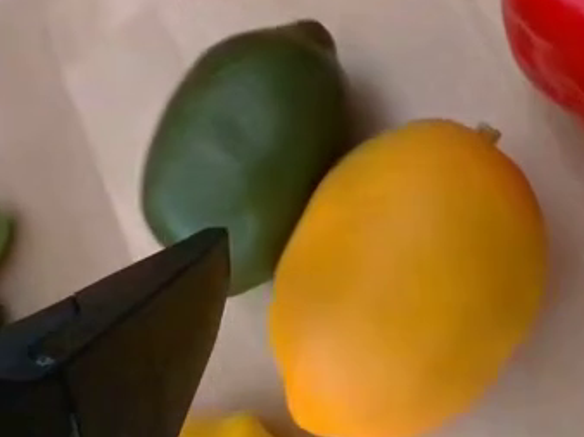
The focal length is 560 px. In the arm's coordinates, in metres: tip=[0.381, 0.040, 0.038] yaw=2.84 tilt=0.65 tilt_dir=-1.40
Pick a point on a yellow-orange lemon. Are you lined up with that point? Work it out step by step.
Yellow-orange lemon: at (408, 285)
Going straight down, the gripper lands at: (416, 246)
Offset right in the picture ≈ -0.001 m
Offset up in the picture ≈ -0.008 m
Picture right, in the arm's axes = (cos(yaw), sin(yaw)) = (cos(2.84), sin(2.84)) = (-0.955, 0.297)
Picture up, in the arm's axes = (-sin(yaw), cos(yaw)) = (-0.297, -0.955)
Move = offset right × picture right + offset up × picture up = -0.001 × (-0.955, 0.297) + (-0.008) × (-0.297, -0.955) = (0.003, 0.007) m
Goal = tip + move = (0.381, 0.040) + (0.003, 0.007) = (0.384, 0.047) m
Distance to move = √(0.003² + 0.007²) = 0.008 m
Lined up (within 0.02 m)? 0.008 < 0.02, so yes
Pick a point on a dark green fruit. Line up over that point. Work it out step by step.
Dark green fruit: at (244, 156)
Going straight down, the gripper lands at: (416, 246)
Offset right in the picture ≈ -0.045 m
Offset up in the picture ≈ 0.023 m
Picture right, in the arm's axes = (cos(yaw), sin(yaw)) = (cos(2.84), sin(2.84)) = (-0.955, 0.297)
Picture up, in the arm's axes = (-sin(yaw), cos(yaw)) = (-0.297, -0.955)
Move = offset right × picture right + offset up × picture up = -0.045 × (-0.955, 0.297) + 0.023 × (-0.297, -0.955) = (0.036, -0.035) m
Goal = tip + move = (0.381, 0.040) + (0.036, -0.035) = (0.417, 0.005) m
Distance to move = √(0.036² + (-0.035)²) = 0.050 m
Already lined up (within 0.02 m)? 0.050 ≥ 0.02, so no
